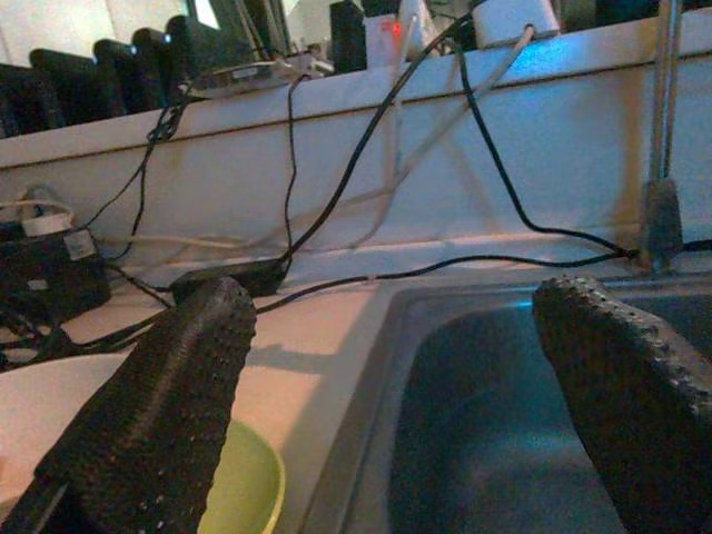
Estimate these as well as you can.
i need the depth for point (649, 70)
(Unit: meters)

about 0.409 meters

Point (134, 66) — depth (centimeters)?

about 60.0 centimeters

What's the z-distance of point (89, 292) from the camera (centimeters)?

about 57.3 centimeters

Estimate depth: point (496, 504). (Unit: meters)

about 0.398 meters

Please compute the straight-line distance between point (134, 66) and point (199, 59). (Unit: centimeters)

about 10.9 centimeters

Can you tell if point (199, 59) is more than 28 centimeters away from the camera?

yes

